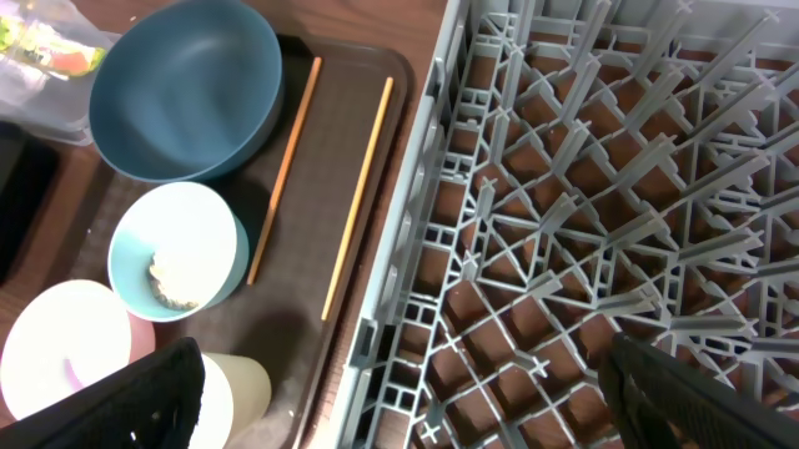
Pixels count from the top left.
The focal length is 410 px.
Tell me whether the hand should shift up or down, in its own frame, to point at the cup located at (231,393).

down

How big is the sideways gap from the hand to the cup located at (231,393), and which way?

4.4 inches left

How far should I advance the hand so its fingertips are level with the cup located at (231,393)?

approx. 4.9 inches

